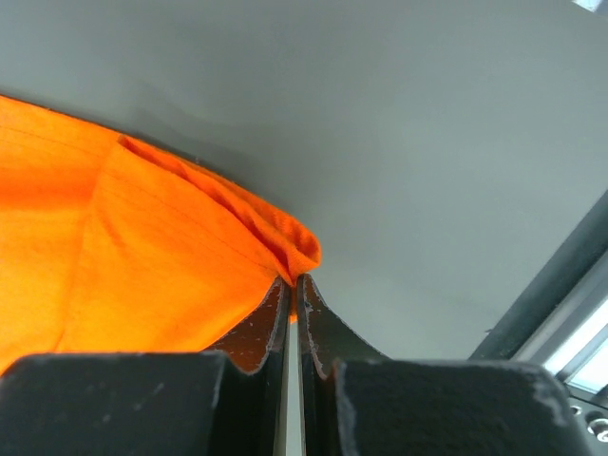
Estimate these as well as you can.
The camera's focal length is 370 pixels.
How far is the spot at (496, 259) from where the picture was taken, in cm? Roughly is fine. 18cm
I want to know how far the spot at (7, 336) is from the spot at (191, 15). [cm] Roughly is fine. 16cm
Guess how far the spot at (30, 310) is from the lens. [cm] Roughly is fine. 16cm
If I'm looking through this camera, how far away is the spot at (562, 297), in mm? 205mm
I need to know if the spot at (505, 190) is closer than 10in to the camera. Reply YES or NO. YES
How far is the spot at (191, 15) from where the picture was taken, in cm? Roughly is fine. 14cm
